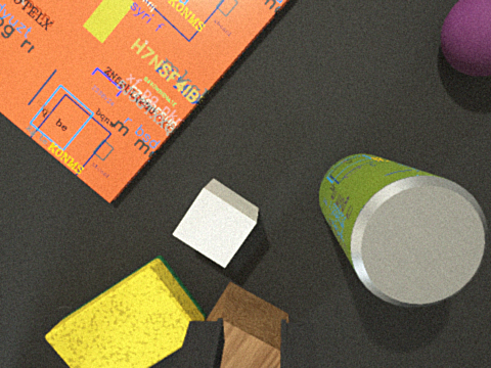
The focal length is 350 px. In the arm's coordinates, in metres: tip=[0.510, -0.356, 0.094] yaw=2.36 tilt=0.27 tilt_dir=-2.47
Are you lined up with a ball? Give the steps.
Ball: pixel (488, 35)
Going straight down, the gripper lands at: (262, 216)
Gap right in the image ≈ 0.138 m
Gap up in the image ≈ 0.127 m
Image right, in the arm's axes = (cos(yaw), sin(yaw)) = (cos(2.36), sin(2.36)) = (-0.710, 0.704)
Image up, in the arm's axes = (-sin(yaw), cos(yaw)) = (-0.704, -0.710)
Move = gap right × image right + gap up × image up = 0.138 × (-0.710, 0.704) + 0.127 × (-0.704, -0.710) = (-0.187, 0.007) m
Goal = tip + move = (0.510, -0.356) + (-0.187, 0.007) = (0.323, -0.349) m
Distance to move = √((-0.187)² + 0.007²) = 0.187 m
Lined up (within 0.02 m)? 0.187 ≥ 0.02, so no
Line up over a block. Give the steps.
Block: pixel (217, 222)
Going straight down, the gripper lands at: (262, 216)
Gap right in the image ≈ -0.030 m
Gap up in the image ≈ 0.006 m
Image right, in the arm's axes = (cos(yaw), sin(yaw)) = (cos(2.36), sin(2.36)) = (-0.710, 0.704)
Image up, in the arm's axes = (-sin(yaw), cos(yaw)) = (-0.704, -0.710)
Move = gap right × image right + gap up × image up = -0.030 × (-0.710, 0.704) + 0.006 × (-0.704, -0.710) = (0.017, -0.025) m
Goal = tip + move = (0.510, -0.356) + (0.017, -0.025) = (0.527, -0.381) m
Distance to move = √(0.017² + (-0.025)²) = 0.030 m
Lined up already (within 0.02 m)? 0.030 ≥ 0.02, so no
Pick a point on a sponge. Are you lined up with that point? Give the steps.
Sponge: pixel (129, 321)
Going straight down, the gripper lands at: (262, 216)
Gap right in the image ≈ -0.101 m
Gap up in the image ≈ -0.076 m
Image right, in the arm's axes = (cos(yaw), sin(yaw)) = (cos(2.36), sin(2.36)) = (-0.710, 0.704)
Image up, in the arm's axes = (-sin(yaw), cos(yaw)) = (-0.704, -0.710)
Move = gap right × image right + gap up × image up = -0.101 × (-0.710, 0.704) + (-0.076) × (-0.704, -0.710) = (0.125, -0.017) m
Goal = tip + move = (0.510, -0.356) + (0.125, -0.017) = (0.635, -0.373) m
Distance to move = √(0.125² + (-0.017)²) = 0.126 m
Lined up (within 0.02 m)? 0.126 ≥ 0.02, so no
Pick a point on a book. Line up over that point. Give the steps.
Book: pixel (101, 72)
Going straight down, the gripper lands at: (262, 216)
Gap right in the image ≈ -0.116 m
Gap up in the image ≈ 0.110 m
Image right, in the arm's axes = (cos(yaw), sin(yaw)) = (cos(2.36), sin(2.36)) = (-0.710, 0.704)
Image up, in the arm's axes = (-sin(yaw), cos(yaw)) = (-0.704, -0.710)
Move = gap right × image right + gap up × image up = -0.116 × (-0.710, 0.704) + 0.110 × (-0.704, -0.710) = (0.005, -0.160) m
Goal = tip + move = (0.510, -0.356) + (0.005, -0.160) = (0.515, -0.516) m
Distance to move = √(0.005² + (-0.160)²) = 0.160 m
Lined up already (within 0.02 m)? 0.160 ≥ 0.02, so no
